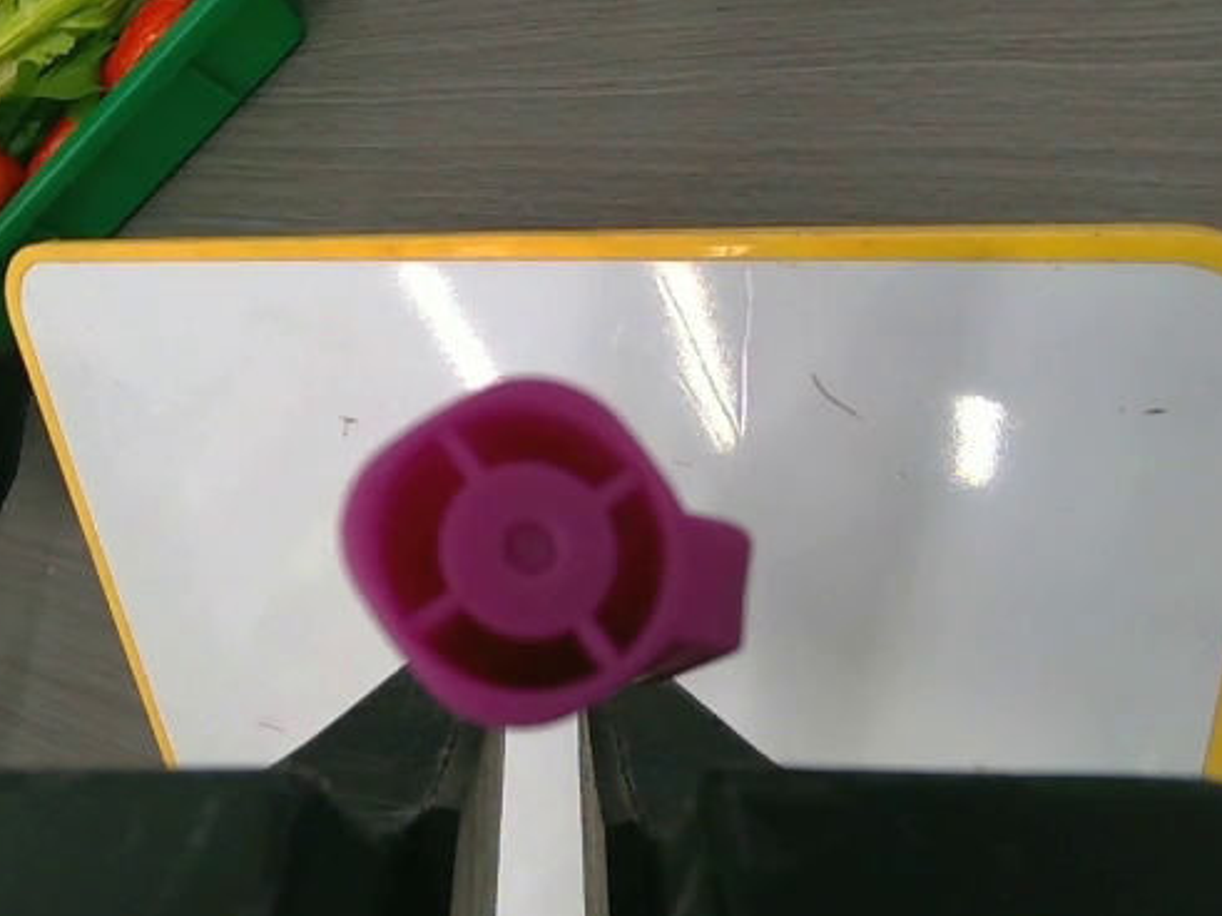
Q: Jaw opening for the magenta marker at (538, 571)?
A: Somewhere near 2.1 cm.
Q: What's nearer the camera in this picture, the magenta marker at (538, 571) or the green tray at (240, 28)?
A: That's the magenta marker.
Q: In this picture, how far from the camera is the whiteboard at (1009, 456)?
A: Around 18.4 cm.
